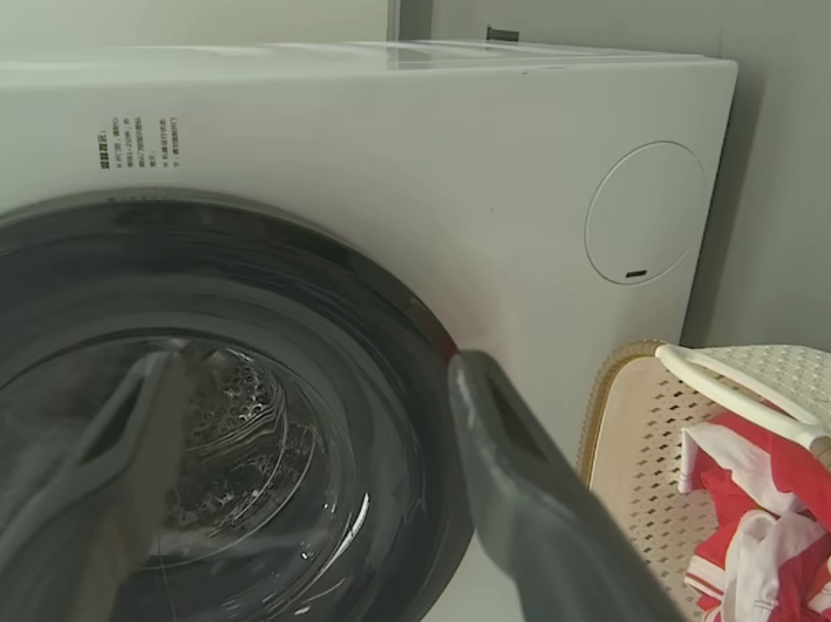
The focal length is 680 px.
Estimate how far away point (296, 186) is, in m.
0.432
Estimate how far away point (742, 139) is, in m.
0.527
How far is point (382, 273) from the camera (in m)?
0.445
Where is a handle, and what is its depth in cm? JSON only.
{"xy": [798, 427], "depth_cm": 33.7}
